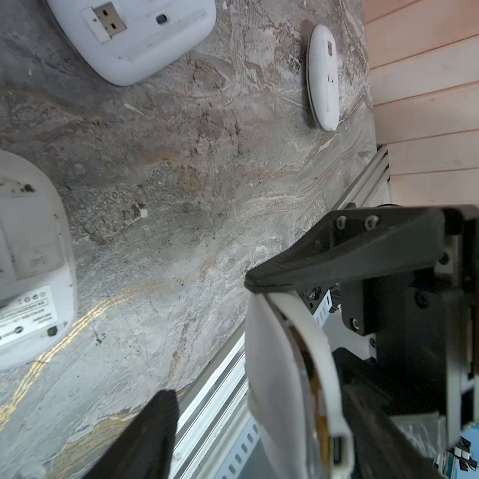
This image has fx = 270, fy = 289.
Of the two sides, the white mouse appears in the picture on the right.
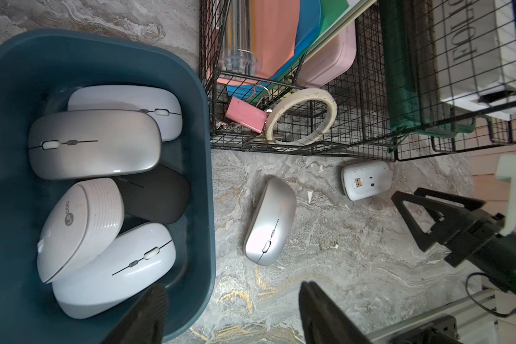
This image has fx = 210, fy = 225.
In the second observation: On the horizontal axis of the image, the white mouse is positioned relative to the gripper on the left.
